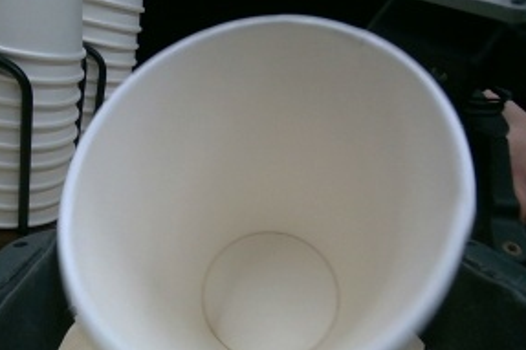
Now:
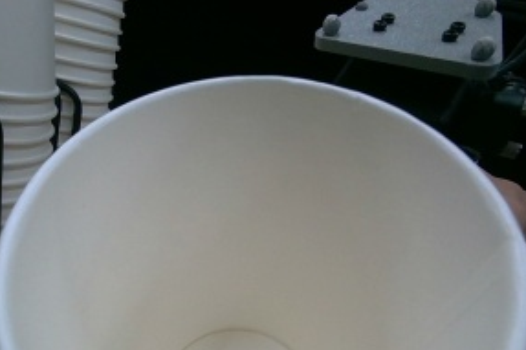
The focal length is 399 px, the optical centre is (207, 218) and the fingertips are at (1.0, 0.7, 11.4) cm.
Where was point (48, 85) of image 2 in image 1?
[76, 46]
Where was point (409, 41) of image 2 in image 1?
out of view
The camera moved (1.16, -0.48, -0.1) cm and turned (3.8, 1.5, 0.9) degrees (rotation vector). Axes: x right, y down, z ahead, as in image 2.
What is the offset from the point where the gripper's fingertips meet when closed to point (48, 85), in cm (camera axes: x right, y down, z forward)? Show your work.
Same point in image 1: (76, 46)
Lens distortion: small
With the camera's turn undone = (76, 46) rotated by (-3.8, -1.5, -0.9) degrees = (65, 77)
Shift in x = 65 - 48 = 17 px
Pixels from centre = 65 - 207 = -142 px
Depth = (focal length * move right - pixels from centre * move ahead) / shift = (399 * 1.16 - (-142) * (-0.1)) / 17 = (462.84 - 14.2) / 17 = 448.64 / 17 = 26.4 cm
Right of the camera = (x - centre x) * depth / focal length = (48 - 207) * 26.4 / 399 = -10.5 cm
Down from the camera = (y - centre y) * depth / focal length = (85 - 218) * 26.4 / 399 = -8.8 cm
From the fingertips = (right, down, depth) - fingertips = (-10.5, -8.8, 26.4) - (1.0, 0.7, 11.4) = (-11.5, -9.5, 15.0) cm
Between the fingers? no
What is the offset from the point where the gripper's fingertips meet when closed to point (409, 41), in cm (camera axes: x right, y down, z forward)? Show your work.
Same point in image 1: out of view, so can't triangulate
Estimated depth ~ 13.6 cm
Right of the camera = (x - centre x) * depth / focal length = (409 - 207) * 13.6 / 399 = 6.9 cm
Down from the camera = (y - centre y) * depth / focal length = (41 - 218) * 13.6 / 399 = -6.0 cm
From the fingertips = (right, down, depth) - fingertips = (6.9, -6.0, 13.6) - (1.0, 0.7, 11.4) = (5.9, -6.7, 2.2) cm
Between the fingers? no
